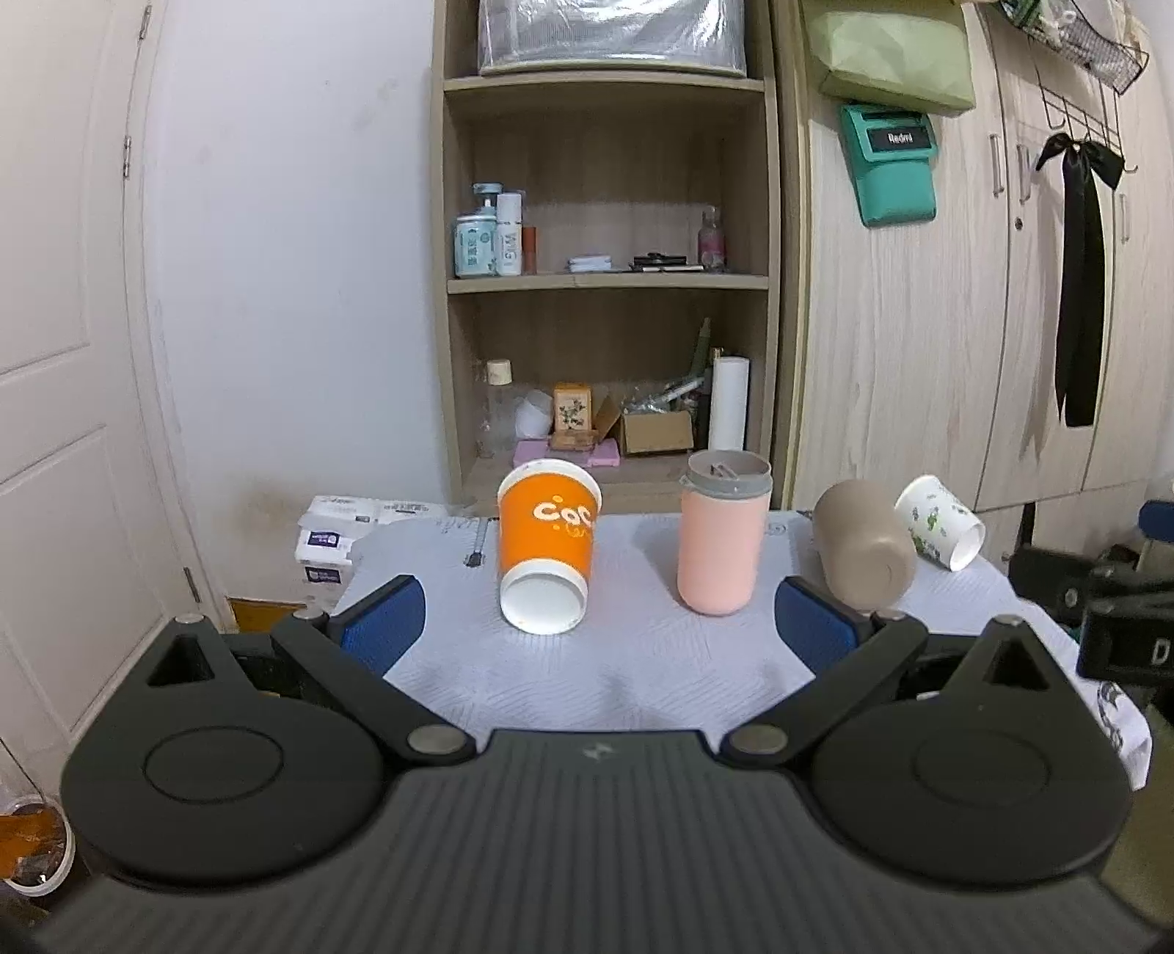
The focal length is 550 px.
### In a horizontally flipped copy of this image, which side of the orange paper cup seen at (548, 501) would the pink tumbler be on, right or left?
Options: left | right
left

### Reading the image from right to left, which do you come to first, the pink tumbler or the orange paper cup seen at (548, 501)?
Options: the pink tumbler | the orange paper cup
the pink tumbler

